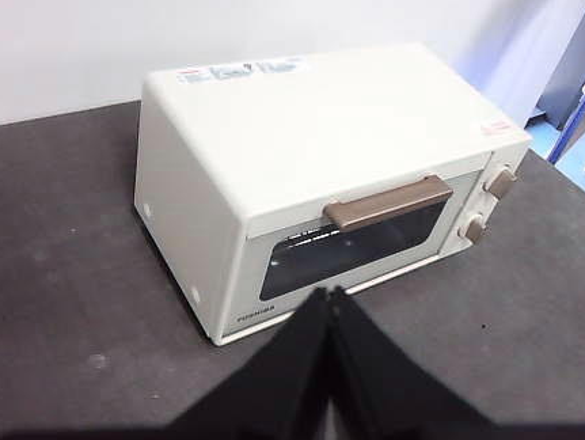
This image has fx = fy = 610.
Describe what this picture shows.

A white toaster oven with a brown handle and two brown knobs sits on a dark surface next to a white wall, with dark gripper fingers blurred in the foreground.

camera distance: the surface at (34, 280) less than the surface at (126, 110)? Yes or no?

Yes

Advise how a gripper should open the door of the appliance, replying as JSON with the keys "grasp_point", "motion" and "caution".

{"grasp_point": "the middle of the brown door handle", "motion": "pull outward and downward gently", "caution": "avoid tipping or sliding the appliance, and make sure it is cool first"}

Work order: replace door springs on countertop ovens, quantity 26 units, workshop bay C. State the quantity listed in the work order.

The work order lists a quantity of 26 units.

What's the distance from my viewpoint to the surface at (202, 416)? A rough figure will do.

~0.08 m

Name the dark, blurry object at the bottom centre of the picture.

It is the robot's or hand-held gripper, seen out of focus.

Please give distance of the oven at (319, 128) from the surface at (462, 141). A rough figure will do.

~0.15 m

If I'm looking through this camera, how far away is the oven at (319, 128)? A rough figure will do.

~0.57 m

